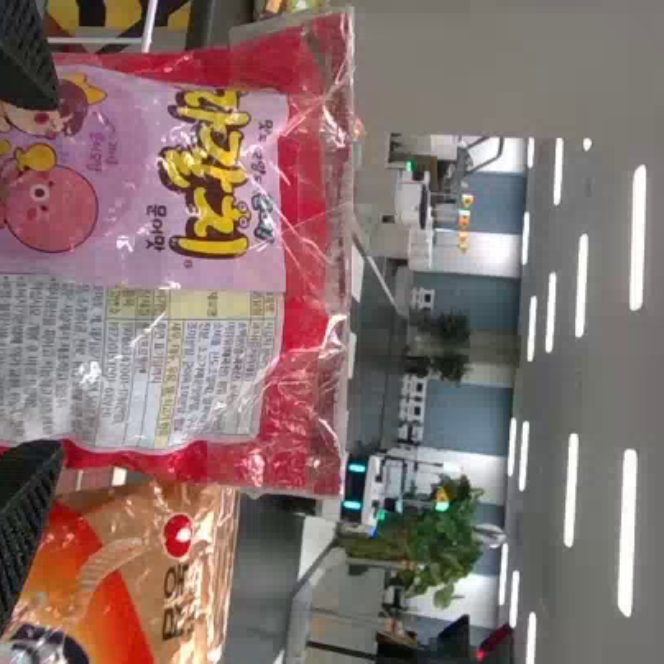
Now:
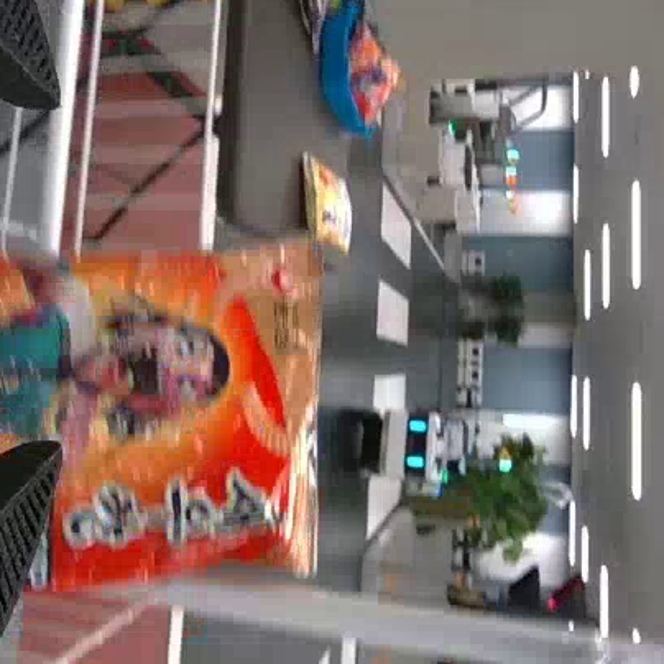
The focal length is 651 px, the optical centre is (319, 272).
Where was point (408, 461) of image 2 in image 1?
[345, 503]
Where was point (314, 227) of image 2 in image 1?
hidden
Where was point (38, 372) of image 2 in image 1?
out of view
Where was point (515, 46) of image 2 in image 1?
[479, 106]
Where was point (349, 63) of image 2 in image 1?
hidden
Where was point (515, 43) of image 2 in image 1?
[479, 103]
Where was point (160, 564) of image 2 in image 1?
out of view
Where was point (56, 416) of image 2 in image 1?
out of view
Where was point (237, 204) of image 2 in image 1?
hidden
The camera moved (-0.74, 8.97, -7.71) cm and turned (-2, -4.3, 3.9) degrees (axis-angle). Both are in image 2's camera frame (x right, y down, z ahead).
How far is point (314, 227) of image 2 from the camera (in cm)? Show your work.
Same point in image 1: hidden, so can't triangulate
Depth by eye ≈ 138.3 cm
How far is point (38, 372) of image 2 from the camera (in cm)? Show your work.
Same point in image 1: out of view, so can't triangulate
Depth by eye ≈ 26.1 cm
